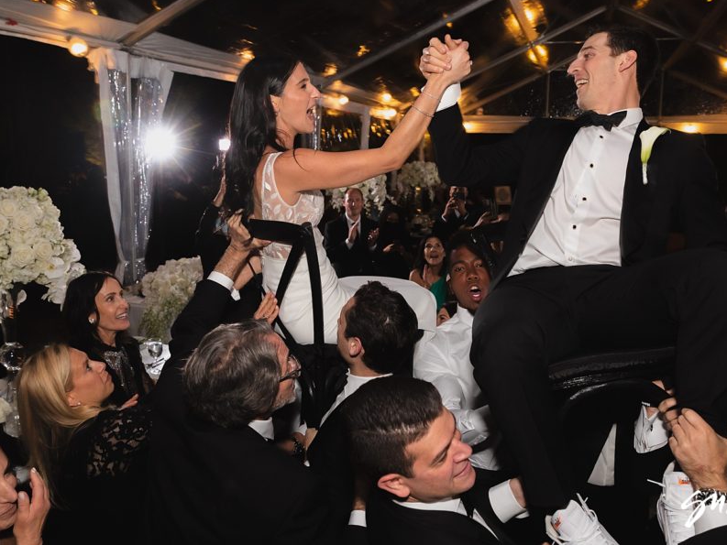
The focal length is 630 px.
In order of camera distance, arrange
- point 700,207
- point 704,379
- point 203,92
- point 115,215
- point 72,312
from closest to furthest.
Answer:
point 704,379, point 700,207, point 72,312, point 115,215, point 203,92

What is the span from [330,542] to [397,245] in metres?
6.16

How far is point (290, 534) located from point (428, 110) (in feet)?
4.35

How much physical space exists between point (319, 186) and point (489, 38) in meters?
7.88

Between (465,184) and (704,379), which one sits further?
(465,184)

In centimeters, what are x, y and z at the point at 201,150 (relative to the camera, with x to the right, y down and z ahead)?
(-204, -153, 793)

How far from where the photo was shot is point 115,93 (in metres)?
5.98

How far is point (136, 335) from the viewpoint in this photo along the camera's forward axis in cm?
489

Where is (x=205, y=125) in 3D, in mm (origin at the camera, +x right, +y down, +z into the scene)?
(-1988, -1853, 7962)

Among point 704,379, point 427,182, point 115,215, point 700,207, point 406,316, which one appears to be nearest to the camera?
point 704,379

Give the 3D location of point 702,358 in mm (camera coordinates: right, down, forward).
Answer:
(886, 225, 1621)

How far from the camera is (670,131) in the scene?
78.4 inches

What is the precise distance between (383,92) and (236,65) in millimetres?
3898

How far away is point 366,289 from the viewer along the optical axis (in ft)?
8.28

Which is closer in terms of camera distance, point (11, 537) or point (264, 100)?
point (11, 537)

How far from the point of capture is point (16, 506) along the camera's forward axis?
2.04 metres

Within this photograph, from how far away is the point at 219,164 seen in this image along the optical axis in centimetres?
352

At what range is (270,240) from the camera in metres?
2.35

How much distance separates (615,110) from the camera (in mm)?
2155

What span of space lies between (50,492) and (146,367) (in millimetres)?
1190

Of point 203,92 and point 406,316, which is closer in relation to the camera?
point 406,316

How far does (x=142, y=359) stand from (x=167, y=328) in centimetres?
59

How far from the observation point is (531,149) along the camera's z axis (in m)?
2.17
